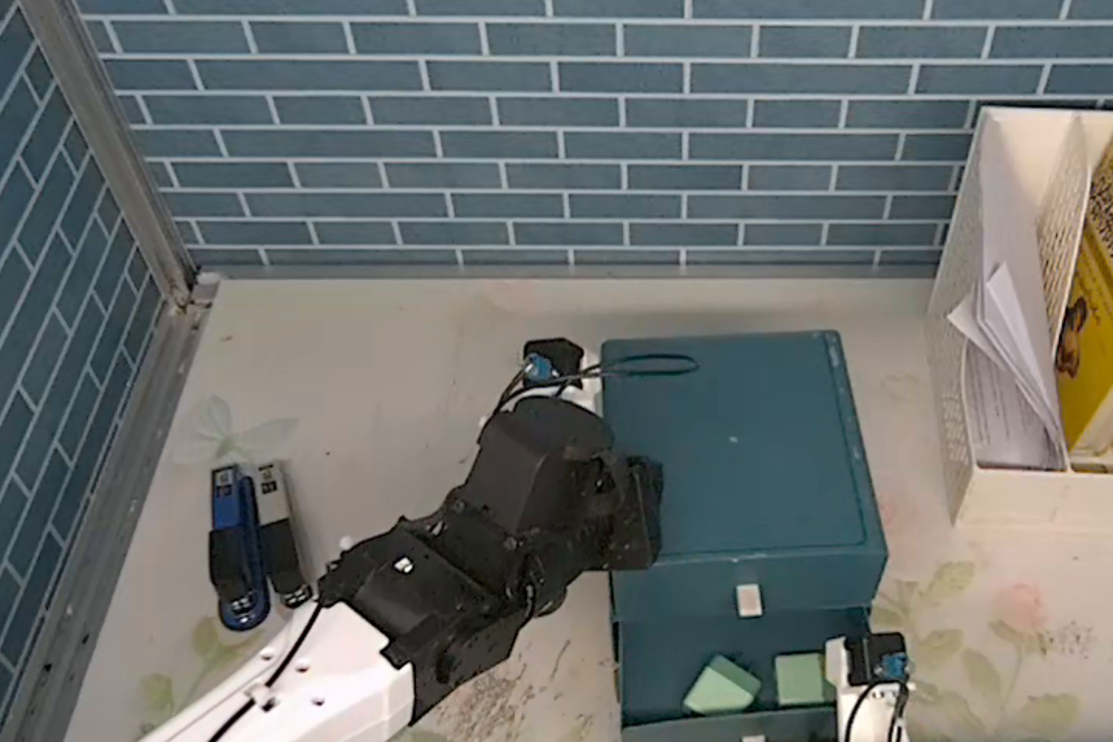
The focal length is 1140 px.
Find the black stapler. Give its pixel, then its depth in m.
(272, 506), 1.015 m
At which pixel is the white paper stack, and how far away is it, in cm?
(1011, 384), 87.6 cm
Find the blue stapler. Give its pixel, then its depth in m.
(245, 602), 0.965 m
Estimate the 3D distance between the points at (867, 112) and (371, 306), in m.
0.555
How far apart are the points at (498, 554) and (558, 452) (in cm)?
6.1
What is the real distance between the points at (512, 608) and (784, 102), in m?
0.680
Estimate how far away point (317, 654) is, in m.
0.517
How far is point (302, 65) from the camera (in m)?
1.076
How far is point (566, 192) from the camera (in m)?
1.196
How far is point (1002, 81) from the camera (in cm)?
108.9
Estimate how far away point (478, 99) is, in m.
1.102
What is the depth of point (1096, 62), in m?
1.077
